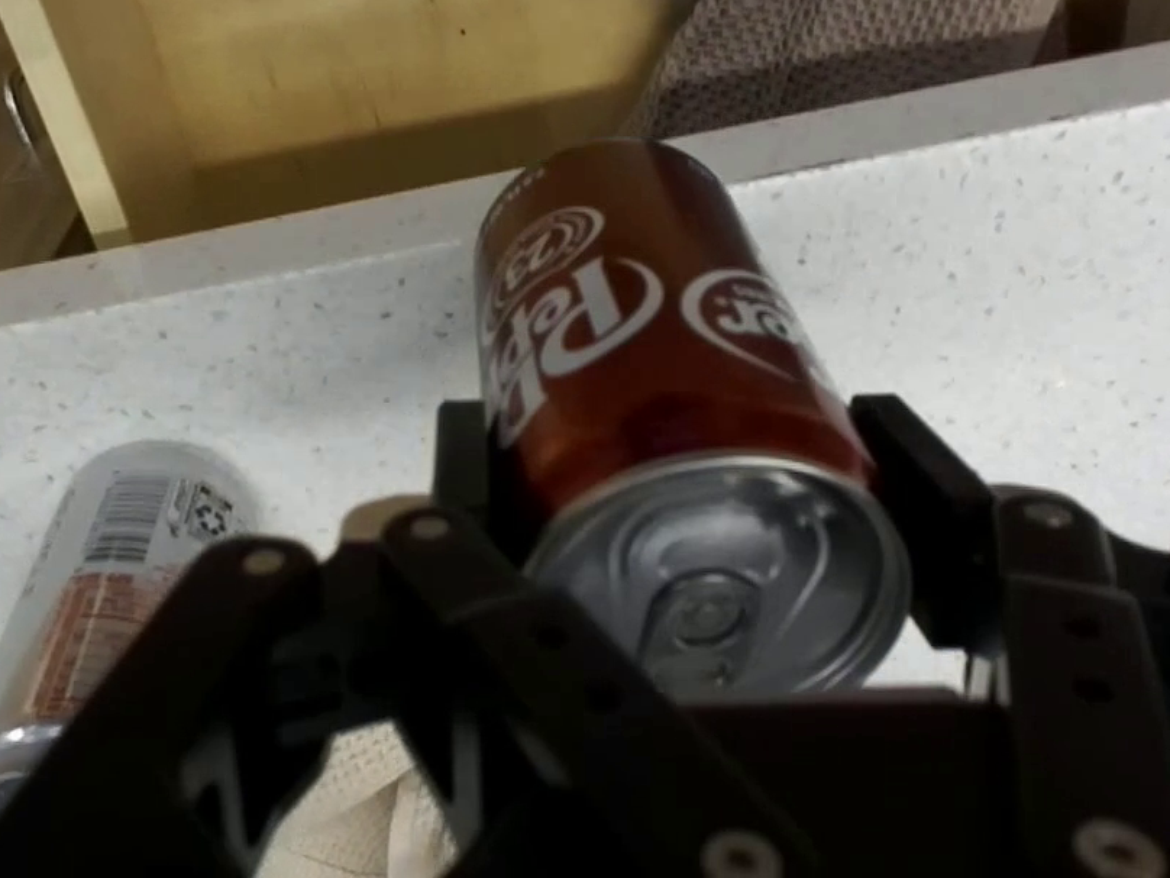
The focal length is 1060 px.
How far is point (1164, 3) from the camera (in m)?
0.358
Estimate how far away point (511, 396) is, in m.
0.156
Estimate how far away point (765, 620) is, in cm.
14.3
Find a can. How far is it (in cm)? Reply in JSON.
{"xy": [682, 467], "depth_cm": 13.0}
